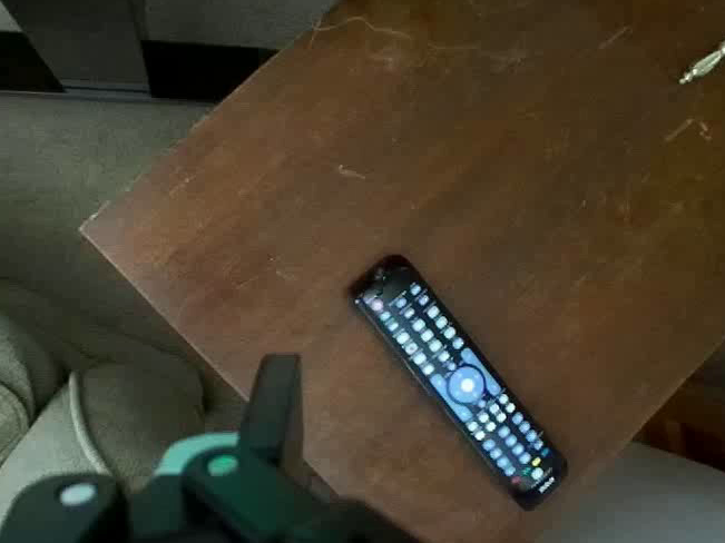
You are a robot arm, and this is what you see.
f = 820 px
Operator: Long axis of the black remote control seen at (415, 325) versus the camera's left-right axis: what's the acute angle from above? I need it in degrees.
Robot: 50
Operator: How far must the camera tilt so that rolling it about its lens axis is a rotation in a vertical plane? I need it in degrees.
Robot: 78
